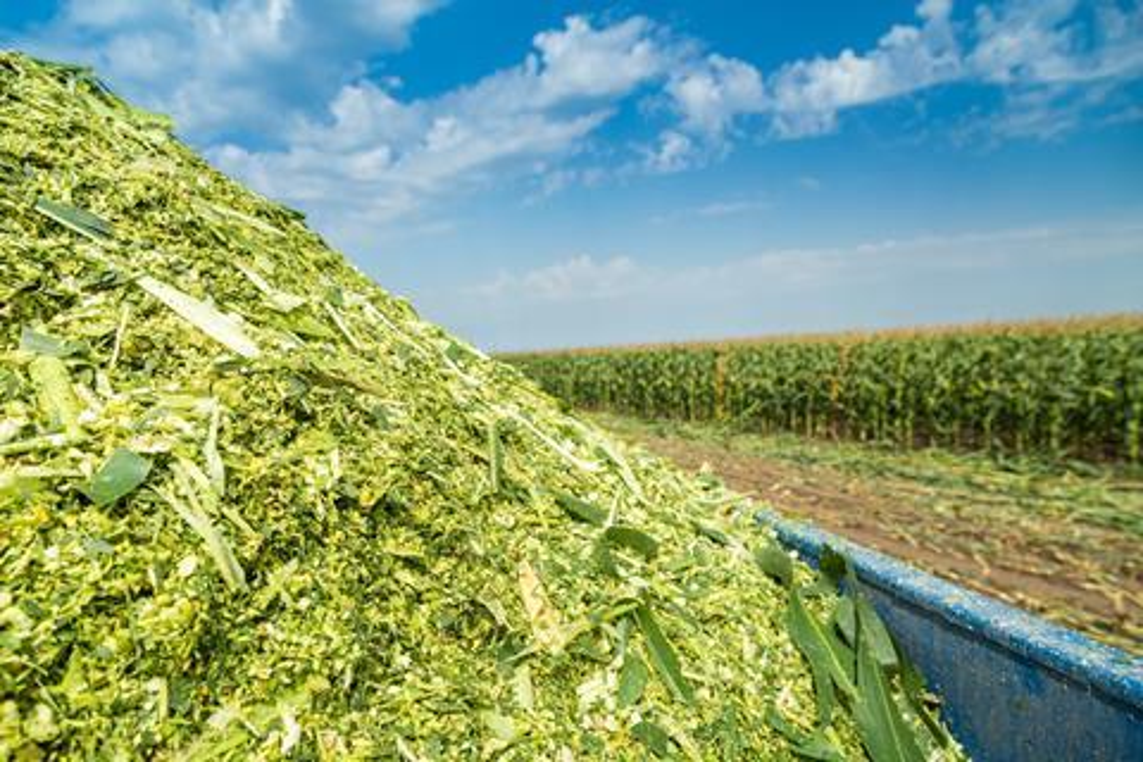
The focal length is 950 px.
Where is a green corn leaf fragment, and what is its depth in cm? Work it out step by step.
Position in the image: (201, 317)
Edges: (139, 279), (258, 353)
Apparent size = √((258 − 139)² + (353 − 279)²) = 140 px
True size ≈ 15.0 cm
Depth = focal length × true size ÷ apparent size = 950 × 15.0 ÷ 140 = 101.8 cm
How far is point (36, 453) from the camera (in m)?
0.832
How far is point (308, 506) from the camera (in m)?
0.895
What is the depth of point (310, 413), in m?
0.971
